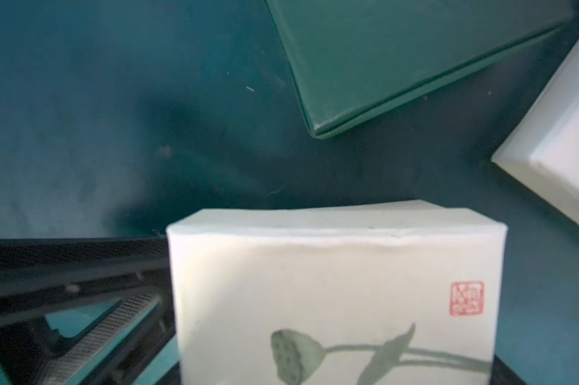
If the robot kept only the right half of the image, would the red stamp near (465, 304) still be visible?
yes
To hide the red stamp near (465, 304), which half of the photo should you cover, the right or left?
right
